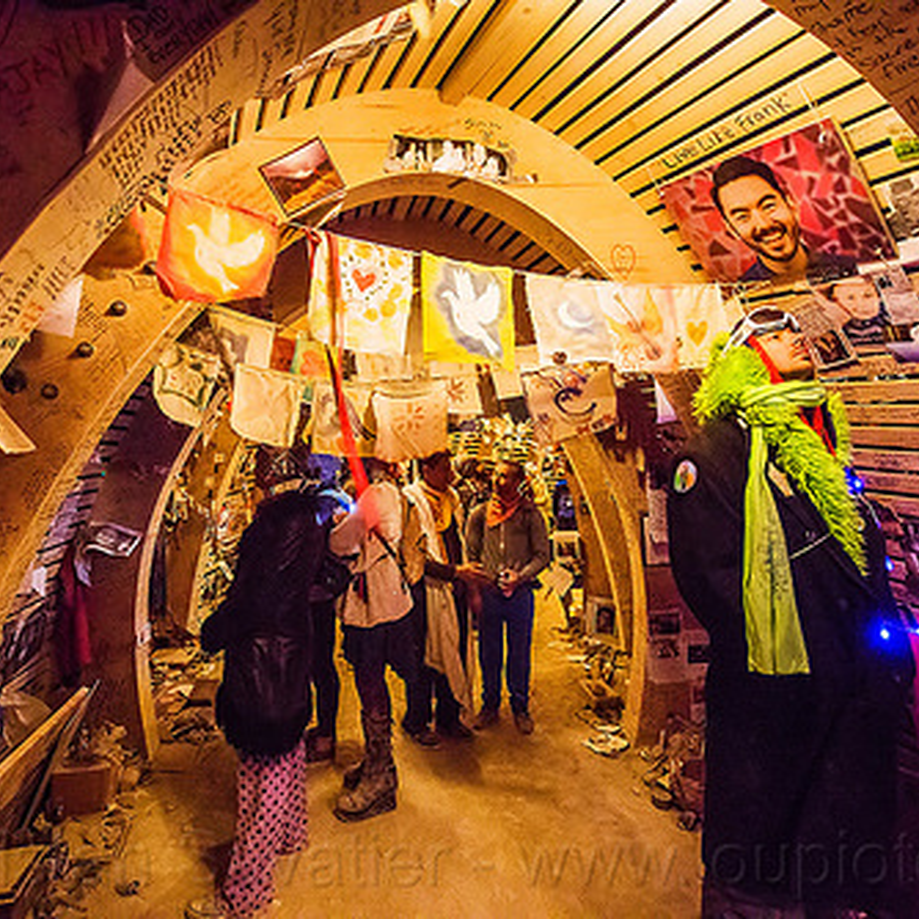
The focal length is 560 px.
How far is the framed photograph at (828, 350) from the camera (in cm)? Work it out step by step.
Endpoints: (825, 331), (840, 369)
Actual size ≈ 28.1 cm
Size in pixels = √((840 - 825)² + (369 - 331)²) = 41 px
Depth = focal length × actual size / size in pixels = 560 × 28.1 / 41 = 383.8 cm
